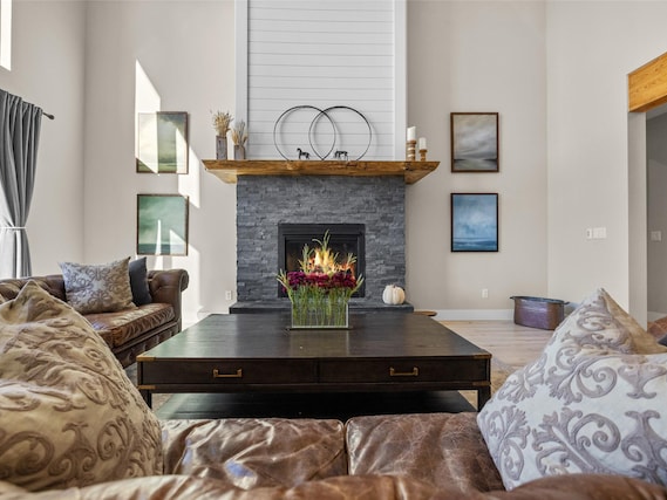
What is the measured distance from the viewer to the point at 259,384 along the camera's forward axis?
6.00 ft

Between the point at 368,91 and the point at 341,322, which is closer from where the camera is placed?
the point at 341,322

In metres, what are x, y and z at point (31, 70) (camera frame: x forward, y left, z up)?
(4.07, 3.08, 1.83)

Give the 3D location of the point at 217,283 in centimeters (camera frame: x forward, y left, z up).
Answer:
(505, 146, -43)

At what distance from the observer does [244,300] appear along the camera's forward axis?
4.64 metres

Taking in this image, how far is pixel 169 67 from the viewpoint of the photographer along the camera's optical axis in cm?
504

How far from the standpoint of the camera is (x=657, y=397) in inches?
23.3

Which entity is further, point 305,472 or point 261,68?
point 261,68

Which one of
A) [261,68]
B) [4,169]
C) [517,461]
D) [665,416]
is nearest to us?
[665,416]

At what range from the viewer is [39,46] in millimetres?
4185

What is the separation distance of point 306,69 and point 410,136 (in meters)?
1.48

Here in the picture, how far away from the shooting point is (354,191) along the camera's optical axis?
15.6 ft

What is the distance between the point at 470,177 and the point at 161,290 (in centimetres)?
392

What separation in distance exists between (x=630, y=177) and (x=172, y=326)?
4.44 metres

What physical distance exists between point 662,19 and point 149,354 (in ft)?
15.4

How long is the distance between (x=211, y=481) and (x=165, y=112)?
210 inches

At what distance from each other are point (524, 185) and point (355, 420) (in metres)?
4.97

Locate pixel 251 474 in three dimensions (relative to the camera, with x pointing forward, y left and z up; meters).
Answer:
(0.87, 0.18, -0.48)

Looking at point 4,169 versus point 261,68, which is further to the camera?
point 261,68

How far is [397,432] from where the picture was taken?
1.05 metres

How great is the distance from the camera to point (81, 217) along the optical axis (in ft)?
16.4

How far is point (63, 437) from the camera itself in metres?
0.57

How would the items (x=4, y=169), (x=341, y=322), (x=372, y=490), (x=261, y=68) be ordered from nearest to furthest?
1. (x=372, y=490)
2. (x=341, y=322)
3. (x=4, y=169)
4. (x=261, y=68)
